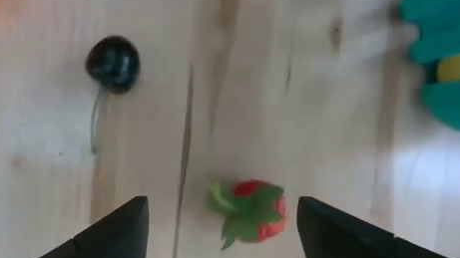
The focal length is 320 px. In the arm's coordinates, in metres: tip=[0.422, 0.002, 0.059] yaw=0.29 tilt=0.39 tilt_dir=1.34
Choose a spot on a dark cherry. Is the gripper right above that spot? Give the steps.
Dark cherry: at (113, 62)
Going straight down, the gripper lands at: (196, 186)
Offset right in the image ≈ -0.042 m
Offset up in the image ≈ 0.058 m
Image right, in the arm's axes = (cos(yaw), sin(yaw)) = (cos(0.29), sin(0.29)) = (0.958, 0.286)
Image up, in the arm's axes = (-sin(yaw), cos(yaw)) = (-0.286, 0.958)
Move = offset right × image right + offset up × image up = -0.042 × (0.958, 0.286) + 0.058 × (-0.286, 0.958) = (-0.057, 0.044) m
New position = tip + move = (0.422, 0.002) + (-0.057, 0.044) = (0.365, 0.046) m
Length of the move = √((-0.057)² + 0.044²) = 0.072 m
Lined up (within 0.02 m)? 0.072 ≥ 0.02, so no
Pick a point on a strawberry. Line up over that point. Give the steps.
Strawberry: at (251, 211)
Going straight down, the gripper lands at: (196, 186)
Offset right in the image ≈ 0.020 m
Offset up in the image ≈ -0.009 m
Image right, in the arm's axes = (cos(yaw), sin(yaw)) = (cos(0.29), sin(0.29)) = (0.958, 0.286)
Image up, in the arm's axes = (-sin(yaw), cos(yaw)) = (-0.286, 0.958)
Move = offset right × image right + offset up × image up = 0.020 × (0.958, 0.286) + (-0.009) × (-0.286, 0.958) = (0.022, -0.003) m
New position = tip + move = (0.422, 0.002) + (0.022, -0.003) = (0.444, -0.001) m
Length of the move = √(0.022² + (-0.003)²) = 0.022 m
Lined up already (within 0.02 m)? 0.022 ≥ 0.02, so no
